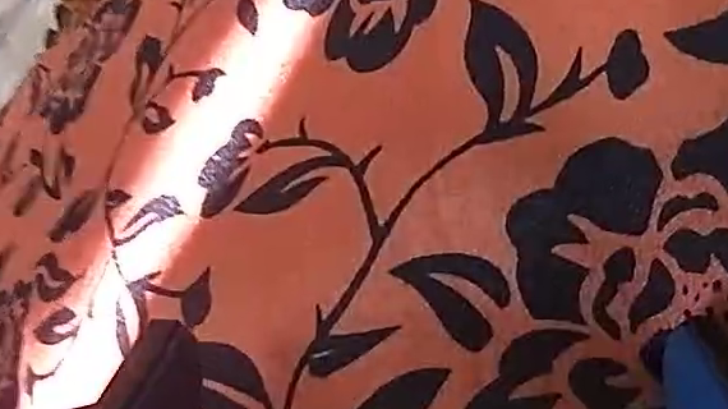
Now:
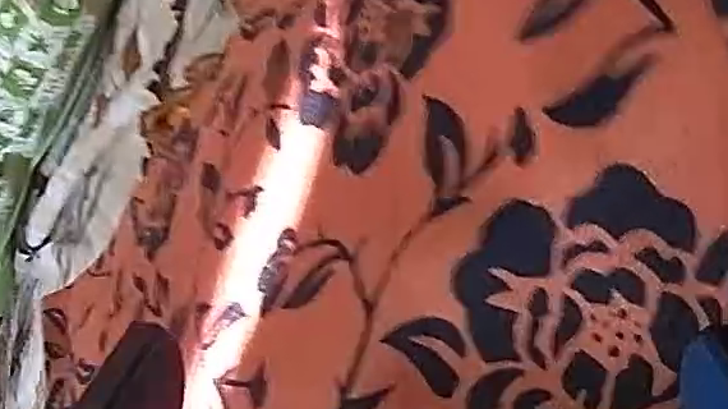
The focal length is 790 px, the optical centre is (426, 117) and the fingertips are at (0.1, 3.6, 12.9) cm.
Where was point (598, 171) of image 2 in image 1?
[725, 115]
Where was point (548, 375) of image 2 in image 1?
[622, 345]
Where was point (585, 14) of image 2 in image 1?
out of view
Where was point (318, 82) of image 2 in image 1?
out of view
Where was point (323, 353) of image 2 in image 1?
[304, 276]
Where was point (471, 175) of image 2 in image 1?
[545, 100]
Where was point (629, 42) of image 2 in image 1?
out of view
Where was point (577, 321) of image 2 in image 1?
[668, 290]
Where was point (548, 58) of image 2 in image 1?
out of view
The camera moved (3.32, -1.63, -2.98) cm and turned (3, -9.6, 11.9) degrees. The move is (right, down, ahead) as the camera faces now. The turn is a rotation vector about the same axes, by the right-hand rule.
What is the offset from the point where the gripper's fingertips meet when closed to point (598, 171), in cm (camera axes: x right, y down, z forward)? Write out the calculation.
In image 1: (725, 115)
Lens distortion: large, but it has little effect on this depth
Corrected for the turn = (725, 115) rotated by (-3, 9.6, -11.9) degrees = (884, 77)
Parallax in x = 884 - 598 = 286 px
Pixels from centre = 884 - 426 = 458 px
Depth = (focal length × move right - pixels from centre × move ahead) / parallax = (790 × 3.32 - 458 × (-2.98)) / 286 = (2622.8 - (-1364.84)) / 286 = 3987.64 / 286 = 13.9 cm
Right of the camera = (x - centre x) × depth / focal length = (598 - 426) × 13.9 / 790 = 3.0 cm
Down from the camera = (y - centre y) × depth / focal length = (171 - 117) × 13.9 / 790 = 1.0 cm
Offset = (right, down, depth) - fingertips = (3.0, 1.0, 13.9) - (0.1, 3.6, 12.9) = (2.9, -2.6, 1.0) cm
Between the fingers? no
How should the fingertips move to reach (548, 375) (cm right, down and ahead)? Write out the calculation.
In image 1: (622, 345)
Lens distortion: large, but it has little effect on this depth
Corrected for the turn = (622, 345) rotated by (-3, 9.6, -11.9) degrees = (826, 343)
Parallax in x = 826 - 548 = 278 px
Pixels from centre = 826 - 426 = 400 px
Depth = (focal length × move right - pixels from centre × move ahead) / parallax = (790 × 3.32 - 400 × (-2.98)) / 278 = (2622.8 - (-1192)) / 278 = 3814.8 / 278 = 13.7 cm
Right of the camera ≈ 2.2 cm
Down from the camera ≈ 4.7 cm
Offset = (right, down, depth) - fingertips = (2.2, 4.7, 13.7) - (0.1, 3.6, 12.9) = (2.1, 1.1, 0.8) cm
Between the fingers? maybe
